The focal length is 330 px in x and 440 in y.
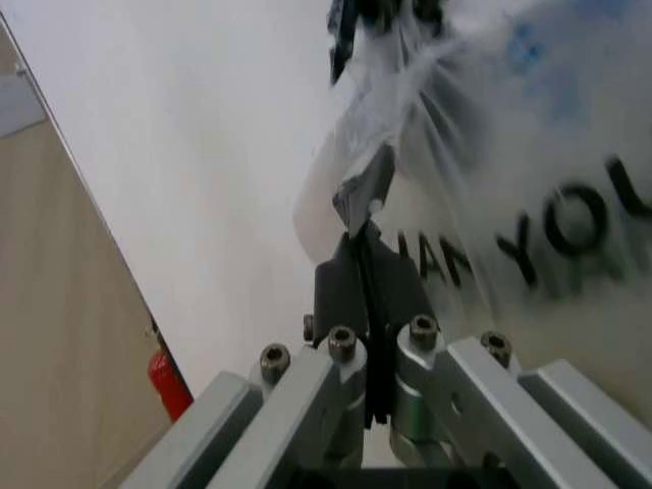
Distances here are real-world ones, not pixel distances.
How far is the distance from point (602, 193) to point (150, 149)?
551 mm

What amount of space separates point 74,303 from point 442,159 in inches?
80.81

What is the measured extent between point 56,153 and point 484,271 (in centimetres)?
211.8

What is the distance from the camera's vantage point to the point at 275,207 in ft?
1.235

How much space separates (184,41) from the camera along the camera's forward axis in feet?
1.243

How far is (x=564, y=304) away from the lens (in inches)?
7.69

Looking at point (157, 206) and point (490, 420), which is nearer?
point (490, 420)

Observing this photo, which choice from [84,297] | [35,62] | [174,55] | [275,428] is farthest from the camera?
[84,297]

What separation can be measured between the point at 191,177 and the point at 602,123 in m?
0.449

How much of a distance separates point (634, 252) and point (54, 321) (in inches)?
84.79

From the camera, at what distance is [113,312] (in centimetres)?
180.8

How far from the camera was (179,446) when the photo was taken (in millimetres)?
64

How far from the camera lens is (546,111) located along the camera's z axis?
7.03 inches

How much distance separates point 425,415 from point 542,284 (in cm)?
15.4

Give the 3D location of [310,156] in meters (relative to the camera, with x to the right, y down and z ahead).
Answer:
(-0.012, -0.065, 0.320)

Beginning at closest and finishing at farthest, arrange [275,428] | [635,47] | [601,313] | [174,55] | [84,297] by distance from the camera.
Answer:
[275,428]
[635,47]
[601,313]
[174,55]
[84,297]

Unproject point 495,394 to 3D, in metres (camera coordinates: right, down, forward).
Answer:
(0.034, 0.022, 0.065)

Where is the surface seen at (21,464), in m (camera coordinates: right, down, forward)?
(-1.422, 0.774, 1.548)

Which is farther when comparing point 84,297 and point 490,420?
point 84,297

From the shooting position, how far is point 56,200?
1696 mm

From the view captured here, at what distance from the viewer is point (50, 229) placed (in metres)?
1.677

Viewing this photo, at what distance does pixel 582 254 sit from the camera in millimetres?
185

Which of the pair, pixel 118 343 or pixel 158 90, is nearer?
pixel 158 90
